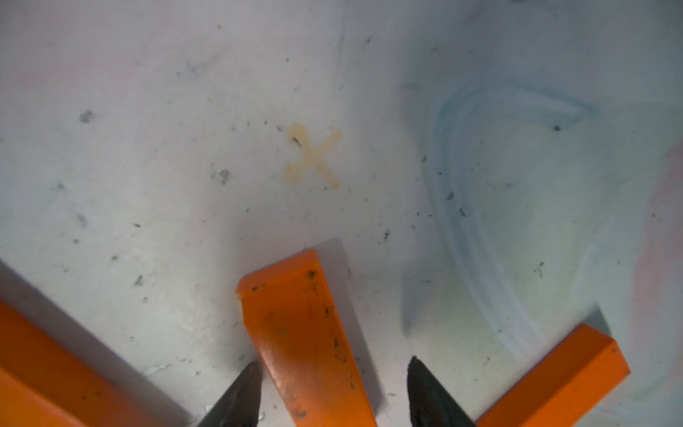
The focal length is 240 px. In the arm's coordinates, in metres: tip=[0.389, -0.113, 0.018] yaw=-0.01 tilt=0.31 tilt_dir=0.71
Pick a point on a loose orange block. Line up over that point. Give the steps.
Loose orange block: pixel (302, 325)
Going straight down, the gripper lands at: (334, 362)
Offset right in the image: about -0.012 m
Offset up in the image: about 0.024 m
Image right, in the arm's axes = (cos(yaw), sin(yaw)) = (cos(-0.01), sin(-0.01)) = (1.000, -0.010)
Image up, in the arm's axes = (-sin(yaw), cos(yaw)) = (0.010, 1.000)
Move = offset right * image right + offset up * image up = -0.012 * (1.000, -0.010) + 0.024 * (0.010, 1.000) = (-0.012, 0.024) m
Target = tip + move = (0.389, -0.113) + (-0.012, 0.024) = (0.377, -0.089) m
Distance to move = sqrt((-0.012)^2 + 0.024^2) = 0.027 m
Lined up before moving (within 0.02 m)? 0.027 >= 0.02, so no
